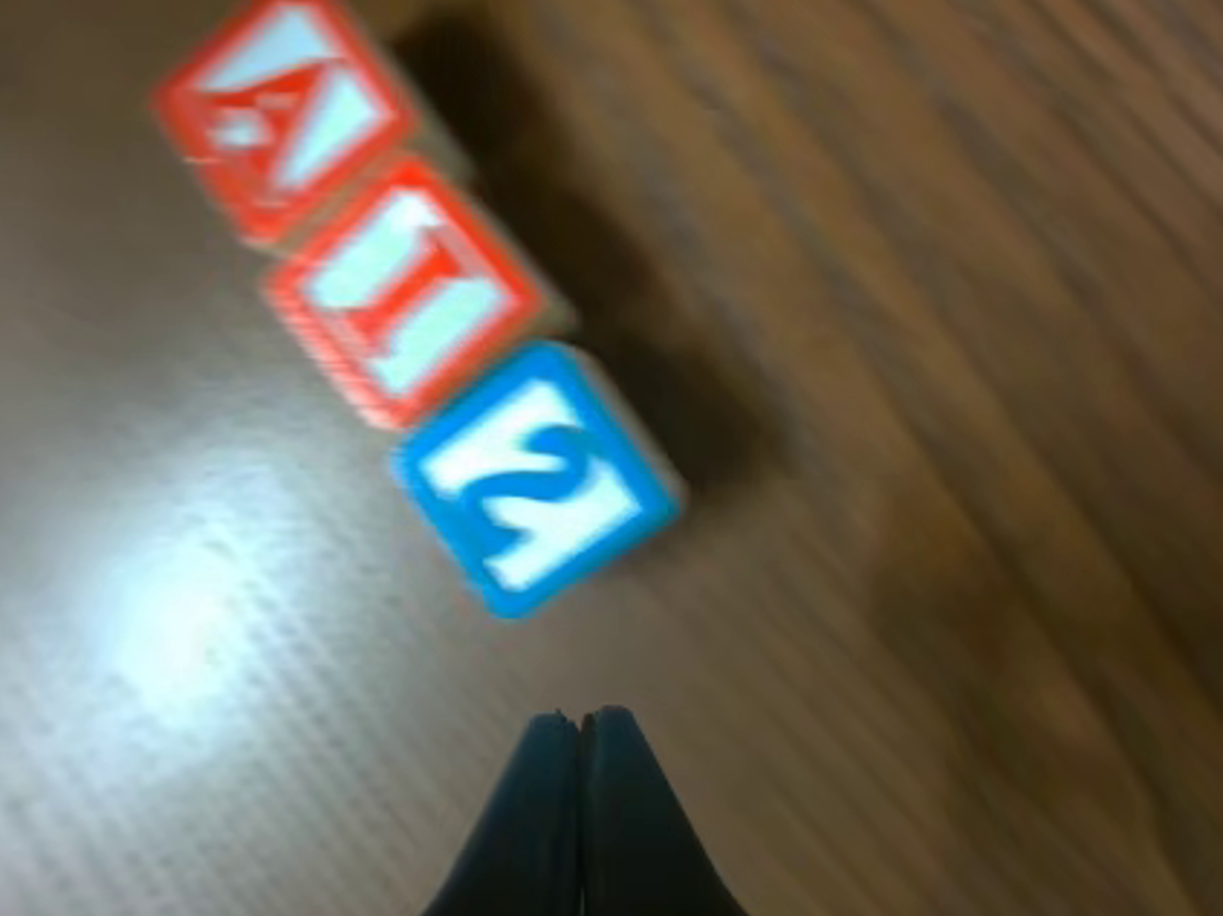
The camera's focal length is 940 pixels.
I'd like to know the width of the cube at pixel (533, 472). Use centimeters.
Around 3.1 centimeters across.
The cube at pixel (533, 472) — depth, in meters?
I'd say 0.129 meters.
